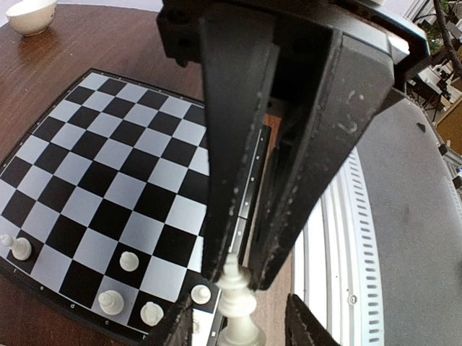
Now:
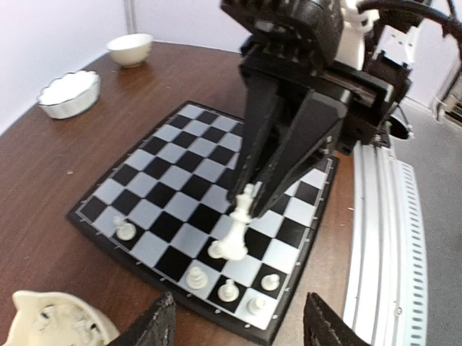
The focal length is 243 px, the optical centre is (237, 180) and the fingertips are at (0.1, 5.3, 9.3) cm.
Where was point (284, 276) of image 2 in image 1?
[217, 286]
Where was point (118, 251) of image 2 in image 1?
[18, 275]
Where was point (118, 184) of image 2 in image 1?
[9, 186]
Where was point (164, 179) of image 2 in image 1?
[61, 171]
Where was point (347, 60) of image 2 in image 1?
out of view
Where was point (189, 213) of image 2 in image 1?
[92, 215]
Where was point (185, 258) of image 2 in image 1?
[95, 275]
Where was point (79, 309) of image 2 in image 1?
out of view
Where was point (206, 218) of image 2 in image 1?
[112, 219]
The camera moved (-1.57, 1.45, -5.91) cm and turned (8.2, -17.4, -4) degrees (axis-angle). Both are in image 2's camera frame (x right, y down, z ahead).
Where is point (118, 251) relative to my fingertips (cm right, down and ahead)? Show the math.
Match in image 1: (18, 275)
Lens distortion: too large to triangulate
Depth by eye: about 23.5 cm
Right of the camera: about -12.9 cm
Down from the camera: about 7.7 cm
Offset = (right, down, depth) - fingertips = (-12.9, 7.7, 23.5) - (0.1, 5.3, 9.3) = (-13.0, 2.4, 14.2) cm
Is that point where the fingertips would close? no
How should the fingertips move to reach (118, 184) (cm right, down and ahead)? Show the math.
Match in image 1: (9, 186)
Lens distortion: too large to triangulate
Depth by eye: about 28.9 cm
Right of the camera: about -15.5 cm
Down from the camera: about 0.6 cm
Offset = (right, down, depth) - fingertips = (-15.5, 0.6, 28.9) - (0.1, 5.3, 9.3) = (-15.6, -4.7, 19.6) cm
Is that point where the fingertips would close? no
